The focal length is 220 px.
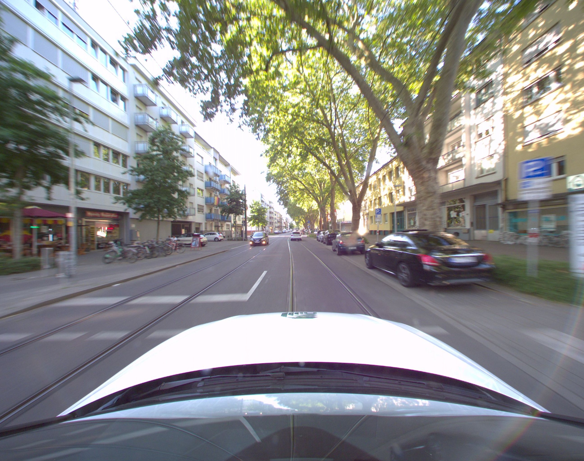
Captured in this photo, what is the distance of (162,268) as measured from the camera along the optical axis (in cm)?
937

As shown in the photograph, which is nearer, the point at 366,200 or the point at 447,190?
the point at 447,190

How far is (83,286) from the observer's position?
6269mm

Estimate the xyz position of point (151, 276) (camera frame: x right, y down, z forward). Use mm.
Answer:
(-5273, 1726, 7989)

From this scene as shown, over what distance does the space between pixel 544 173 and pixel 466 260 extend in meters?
2.49

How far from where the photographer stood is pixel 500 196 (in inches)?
669

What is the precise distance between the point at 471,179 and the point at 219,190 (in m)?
36.9

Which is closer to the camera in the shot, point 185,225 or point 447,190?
point 447,190

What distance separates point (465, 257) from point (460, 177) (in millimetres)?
23023

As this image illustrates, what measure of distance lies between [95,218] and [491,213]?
33.0 meters

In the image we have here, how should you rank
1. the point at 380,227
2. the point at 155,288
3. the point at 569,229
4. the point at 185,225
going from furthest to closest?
the point at 380,227, the point at 185,225, the point at 155,288, the point at 569,229

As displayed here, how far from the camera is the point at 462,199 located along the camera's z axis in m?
25.5

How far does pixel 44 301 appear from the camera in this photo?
4958 millimetres

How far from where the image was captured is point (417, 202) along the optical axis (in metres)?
8.86

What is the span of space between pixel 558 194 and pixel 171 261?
76.0 ft

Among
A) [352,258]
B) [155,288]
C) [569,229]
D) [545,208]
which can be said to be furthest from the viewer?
[545,208]

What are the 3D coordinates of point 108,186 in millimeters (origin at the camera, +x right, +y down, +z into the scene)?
(-16159, -3654, 18796)

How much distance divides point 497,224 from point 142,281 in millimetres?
23903

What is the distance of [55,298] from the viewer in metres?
5.15

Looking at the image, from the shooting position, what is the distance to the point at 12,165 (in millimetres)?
9266

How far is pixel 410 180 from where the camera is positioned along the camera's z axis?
30.0 ft

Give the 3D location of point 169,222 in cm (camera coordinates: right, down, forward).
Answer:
(-1584, -83, 2745)

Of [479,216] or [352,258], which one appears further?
[479,216]
